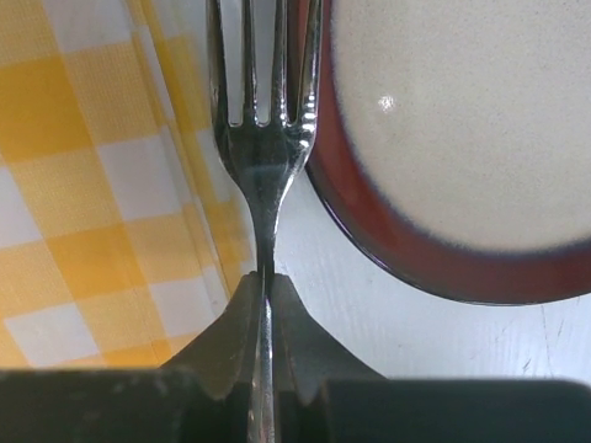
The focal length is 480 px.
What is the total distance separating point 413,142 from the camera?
156mm

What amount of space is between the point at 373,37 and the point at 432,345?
140mm

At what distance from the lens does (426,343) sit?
217 millimetres

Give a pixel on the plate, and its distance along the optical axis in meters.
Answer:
[454,276], 0.187 meters

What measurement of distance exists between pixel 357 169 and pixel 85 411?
5.21 inches

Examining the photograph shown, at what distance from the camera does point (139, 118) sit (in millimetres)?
133

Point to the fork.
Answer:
[264, 135]

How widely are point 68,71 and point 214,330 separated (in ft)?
0.26

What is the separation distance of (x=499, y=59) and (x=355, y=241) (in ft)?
0.23

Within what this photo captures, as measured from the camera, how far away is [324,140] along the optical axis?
0.15 metres

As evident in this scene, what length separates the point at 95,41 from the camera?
121 mm

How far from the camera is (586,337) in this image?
9.47 inches

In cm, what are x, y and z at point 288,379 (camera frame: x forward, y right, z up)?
(7.3, -0.1, -2.4)

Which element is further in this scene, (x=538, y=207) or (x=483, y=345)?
(x=483, y=345)

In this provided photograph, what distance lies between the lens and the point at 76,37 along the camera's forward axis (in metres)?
0.12

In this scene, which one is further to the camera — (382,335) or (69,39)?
(382,335)

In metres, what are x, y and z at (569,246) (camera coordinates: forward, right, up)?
(0.193, 0.107, -0.010)

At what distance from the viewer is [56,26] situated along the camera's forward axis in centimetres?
11.7

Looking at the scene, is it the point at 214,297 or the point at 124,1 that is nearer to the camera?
the point at 124,1
